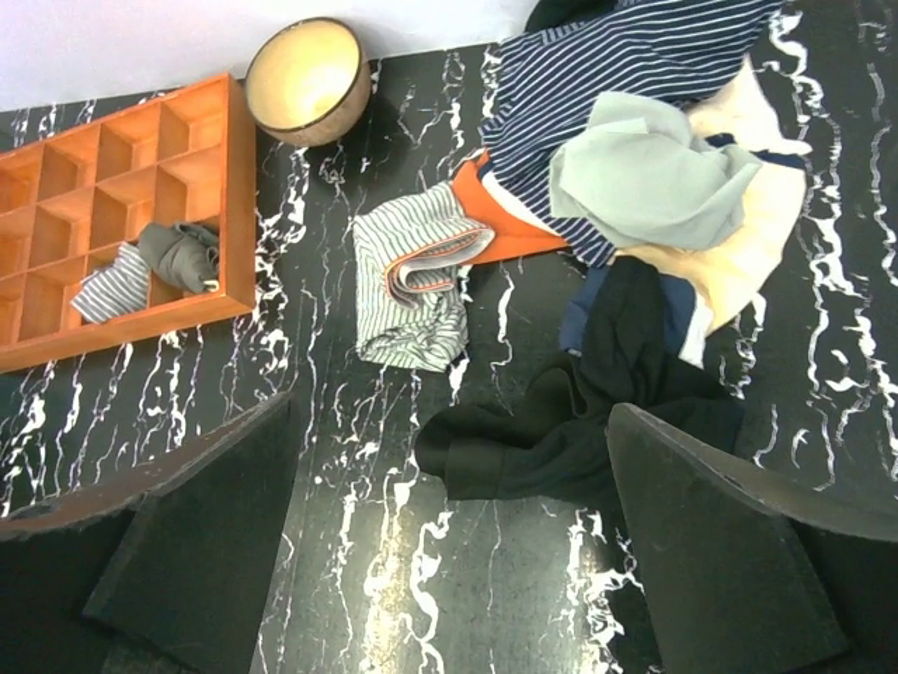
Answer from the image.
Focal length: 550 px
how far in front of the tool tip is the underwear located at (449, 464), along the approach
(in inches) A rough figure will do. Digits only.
4
